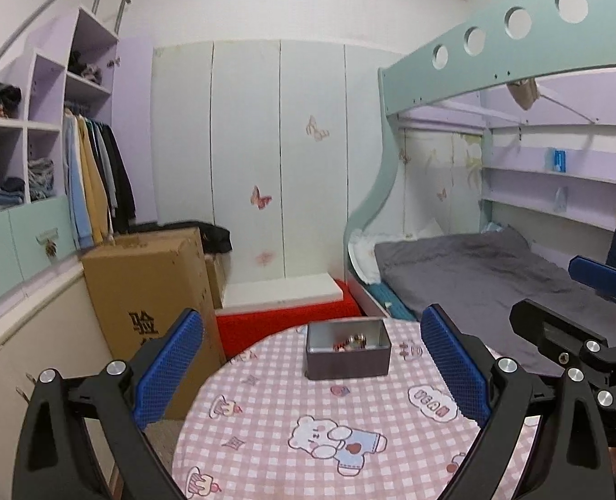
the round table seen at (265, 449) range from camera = 1.0 ft
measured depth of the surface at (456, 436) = 0.9 ft
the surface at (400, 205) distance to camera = 5.6 ft
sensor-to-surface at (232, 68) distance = 4.3 ft
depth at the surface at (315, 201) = 5.3 ft
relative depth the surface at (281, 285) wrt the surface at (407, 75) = 1.4 ft
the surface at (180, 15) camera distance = 3.7 ft
